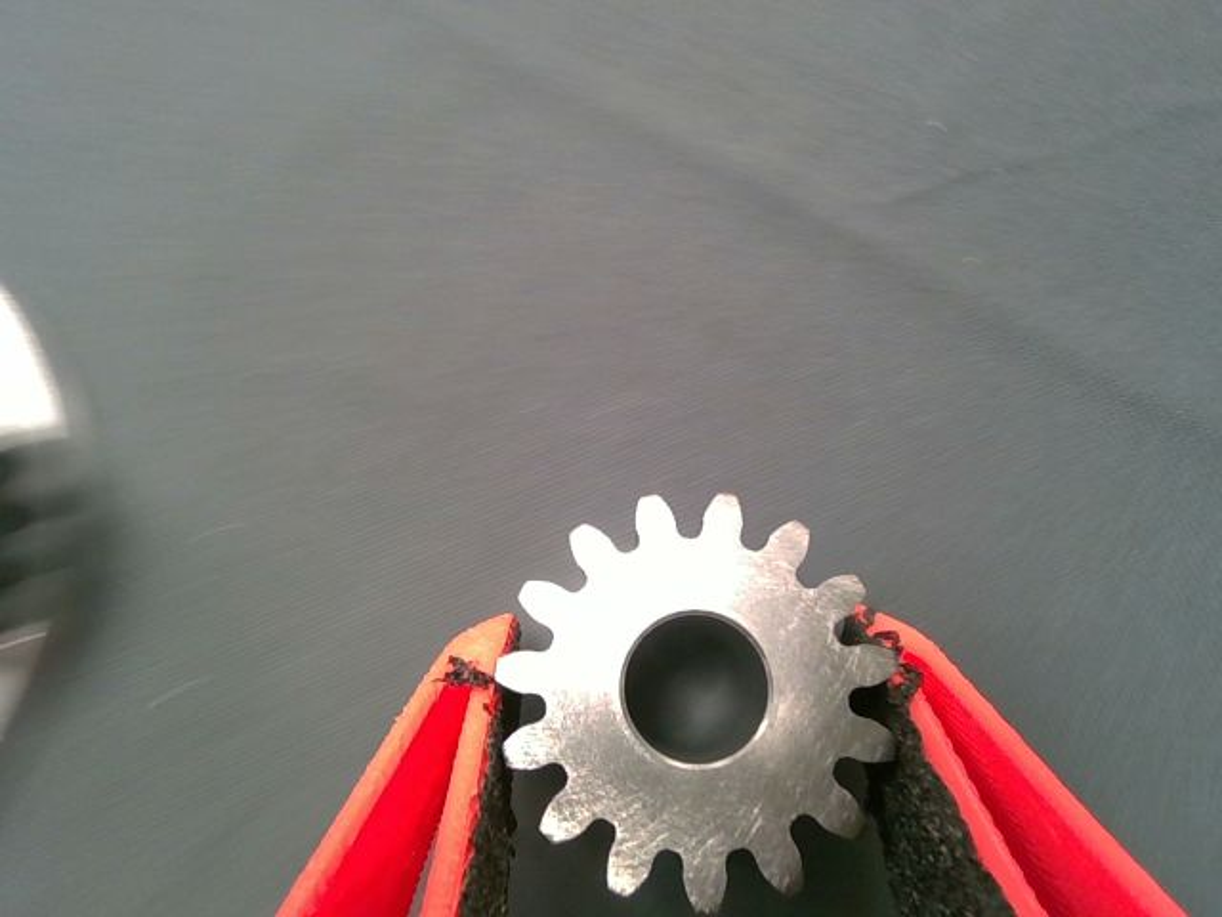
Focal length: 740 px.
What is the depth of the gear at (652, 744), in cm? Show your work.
Real span ≈ 3.5 cm
Opposite edges: (555, 841), (808, 589)
Span in the image = sqrt((808 - 555)^2 + (841 - 589)^2) = 357 px
Depth = focal length * real span / span in the image = 740 * 3.5 / 357 = 7.3 cm
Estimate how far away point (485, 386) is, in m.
0.121
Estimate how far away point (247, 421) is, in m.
0.119
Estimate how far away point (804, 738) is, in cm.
7.3
